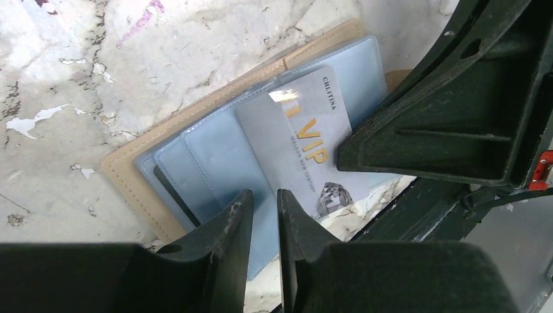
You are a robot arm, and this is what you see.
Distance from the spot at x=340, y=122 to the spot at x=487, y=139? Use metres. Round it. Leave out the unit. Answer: 0.07
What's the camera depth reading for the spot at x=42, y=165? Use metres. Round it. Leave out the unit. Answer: 0.11
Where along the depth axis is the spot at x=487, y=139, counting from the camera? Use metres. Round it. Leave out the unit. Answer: 0.13
